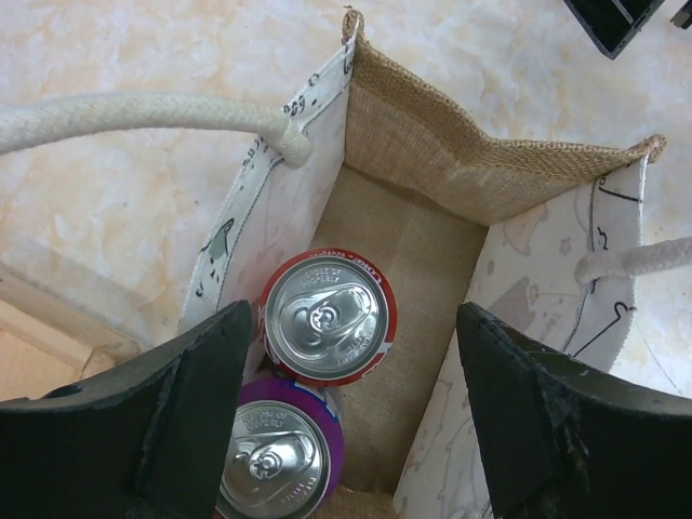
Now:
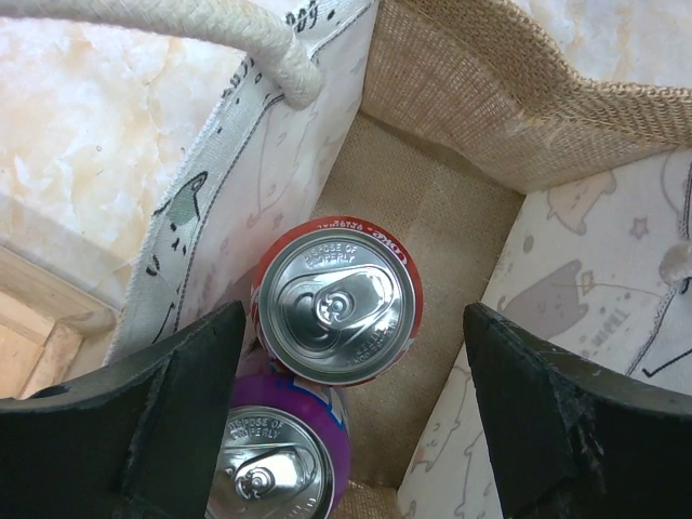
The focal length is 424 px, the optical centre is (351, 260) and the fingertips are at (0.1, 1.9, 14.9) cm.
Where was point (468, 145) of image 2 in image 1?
[430, 188]
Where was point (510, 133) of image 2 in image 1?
[456, 177]
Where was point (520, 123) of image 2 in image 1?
[458, 170]
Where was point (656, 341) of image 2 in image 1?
[577, 331]
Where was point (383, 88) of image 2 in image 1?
[359, 146]
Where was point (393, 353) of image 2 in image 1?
[372, 353]
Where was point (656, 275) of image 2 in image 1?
[574, 280]
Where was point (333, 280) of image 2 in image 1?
[322, 297]
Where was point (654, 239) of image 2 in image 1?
[574, 254]
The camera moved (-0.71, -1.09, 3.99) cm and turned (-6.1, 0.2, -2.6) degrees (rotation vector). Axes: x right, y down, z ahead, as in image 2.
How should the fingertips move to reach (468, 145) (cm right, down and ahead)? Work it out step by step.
Match in image 1: (430, 188)
Lens distortion: small
Corrected for the turn = (430, 188) rotated by (6.1, -0.2, 2.6) degrees = (435, 144)
Parallax in x = 435 - 468 = -33 px
Pixels from centre = 435 - 351 = 84 px
Depth = (focal length * move right - pixels from centre * move ahead) / parallax = (424 * (-0.71) - 84 * 3.99) / (-33) = (-301.04 - 335.16) / (-33) = -636.2 / (-33) = 19.3 cm
Right of the camera = (x - centre x) * depth / focal length = (468 - 351) * 19.3 / 424 = 5.3 cm
Down from the camera = (y - centre y) * depth / focal length = (145 - 260) * 19.3 / 424 = -5.2 cm
From the fingertips = (right, down, depth) - fingertips = (5.3, -5.2, 19.3) - (0.1, 1.9, 14.9) = (5.2, -7.1, 4.4) cm
Between the fingers? no
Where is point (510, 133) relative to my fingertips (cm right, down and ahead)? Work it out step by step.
Match in image 1: (456, 177)
Lens distortion: small
Corrected for the turn = (456, 177) rotated by (6.1, -0.2, 2.6) degrees = (462, 134)
Parallax in x = 462 - 510 = -48 px
Pixels from centre = 462 - 351 = 111 px
Depth = (focal length * move right - pixels from centre * move ahead) / parallax = (424 * (-0.71) - 111 * 3.99) / (-48) = (-301.04 - 442.89) / (-48) = -743.93 / (-48) = 15.5 cm
Right of the camera = (x - centre x) * depth / focal length = (510 - 351) * 15.5 / 424 = 5.8 cm
Down from the camera = (y - centre y) * depth / focal length = (133 - 260) * 15.5 / 424 = -4.6 cm
From the fingertips = (right, down, depth) - fingertips = (5.8, -4.6, 15.5) - (0.1, 1.9, 14.9) = (5.7, -6.5, 0.6) cm
Between the fingers? no
